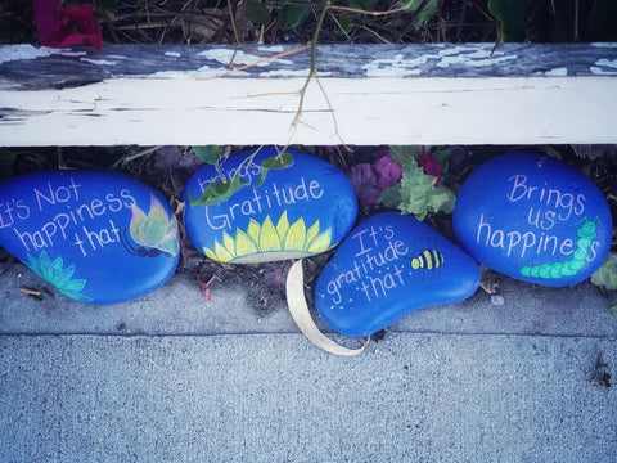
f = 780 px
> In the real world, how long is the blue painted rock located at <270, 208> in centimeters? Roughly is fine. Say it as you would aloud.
eleven centimetres
